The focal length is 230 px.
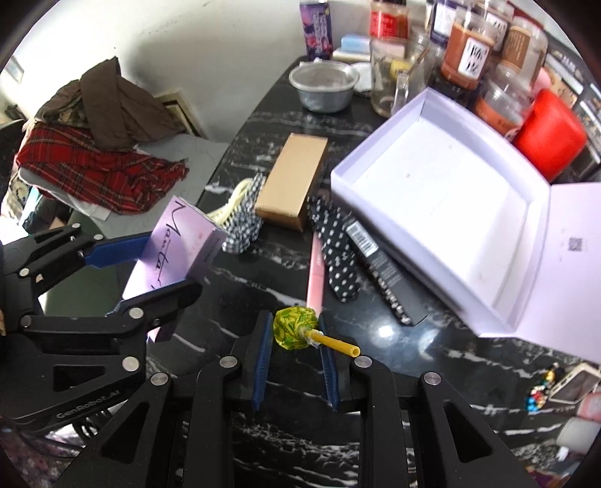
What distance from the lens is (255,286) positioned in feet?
0.752

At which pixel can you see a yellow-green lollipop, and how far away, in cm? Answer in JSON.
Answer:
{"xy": [295, 329], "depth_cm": 11.3}

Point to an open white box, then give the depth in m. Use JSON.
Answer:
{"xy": [443, 191], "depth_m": 0.225}

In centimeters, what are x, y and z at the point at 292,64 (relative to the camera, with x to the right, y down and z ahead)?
(-0.8, -39.4, 35.6)

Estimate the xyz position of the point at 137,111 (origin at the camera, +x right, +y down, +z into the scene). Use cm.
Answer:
(-50.9, -46.4, 50.3)

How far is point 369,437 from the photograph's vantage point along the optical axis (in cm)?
4.4

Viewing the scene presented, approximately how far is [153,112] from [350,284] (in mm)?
810

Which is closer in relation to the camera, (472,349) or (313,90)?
(472,349)

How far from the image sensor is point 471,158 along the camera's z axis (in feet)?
0.760

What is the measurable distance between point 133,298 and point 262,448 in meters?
0.203

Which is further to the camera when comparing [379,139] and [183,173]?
[183,173]

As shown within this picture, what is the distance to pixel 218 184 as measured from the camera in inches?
10.87

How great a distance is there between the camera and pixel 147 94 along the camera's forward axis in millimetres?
510

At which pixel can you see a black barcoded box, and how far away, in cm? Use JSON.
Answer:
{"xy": [379, 266], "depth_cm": 19.1}

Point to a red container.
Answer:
(548, 131)

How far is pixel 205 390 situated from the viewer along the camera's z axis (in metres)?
0.060

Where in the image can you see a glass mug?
(390, 82)

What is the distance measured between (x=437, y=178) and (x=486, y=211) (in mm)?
78

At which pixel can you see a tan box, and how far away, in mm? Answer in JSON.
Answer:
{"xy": [293, 187], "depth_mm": 213}

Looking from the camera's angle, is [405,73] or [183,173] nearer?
[405,73]

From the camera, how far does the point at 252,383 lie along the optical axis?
0.069 m

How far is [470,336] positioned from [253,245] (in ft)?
0.830

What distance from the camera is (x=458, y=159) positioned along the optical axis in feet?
0.767
